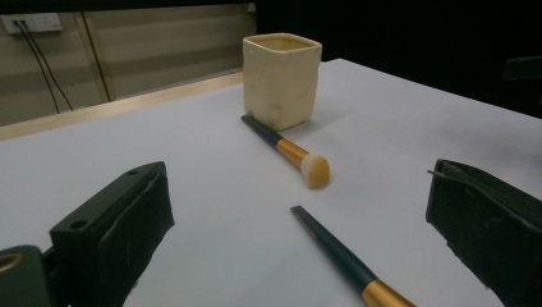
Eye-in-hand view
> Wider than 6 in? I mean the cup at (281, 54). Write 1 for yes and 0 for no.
0
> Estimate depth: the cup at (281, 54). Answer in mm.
I'd say 314 mm.
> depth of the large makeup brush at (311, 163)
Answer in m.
About 0.288 m.
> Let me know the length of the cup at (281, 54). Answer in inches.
Probably 5.4 in.
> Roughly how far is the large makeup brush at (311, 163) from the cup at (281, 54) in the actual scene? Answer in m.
I get 0.128 m.
